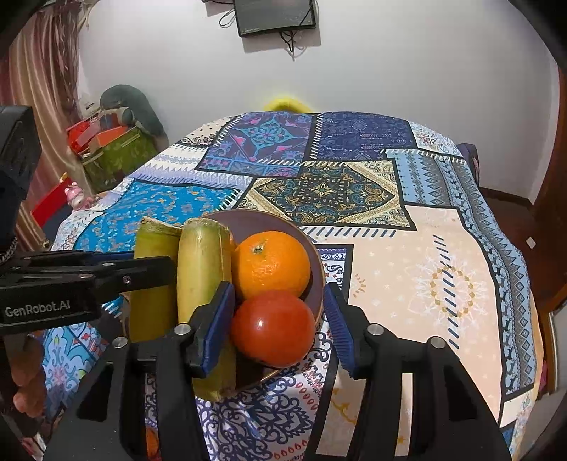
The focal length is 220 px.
[request] Distance from camera: which is greater, the point at x=302, y=319 or the point at x=355, y=63?
[reply] The point at x=355, y=63.
[request] Of the point at x=198, y=227 and the point at x=351, y=199, which is a longer way from the camera?
[reply] The point at x=351, y=199.
[request] How far does the point at x=322, y=333 lie from the point of view of this shot?
[reply] 157 millimetres.
[request] Please give distance of the point at x=322, y=333 from the point at x=129, y=161.
[reply] 1546 millimetres.
[request] Estimate depth: the point at x=129, y=161.
[reply] 1166 millimetres.
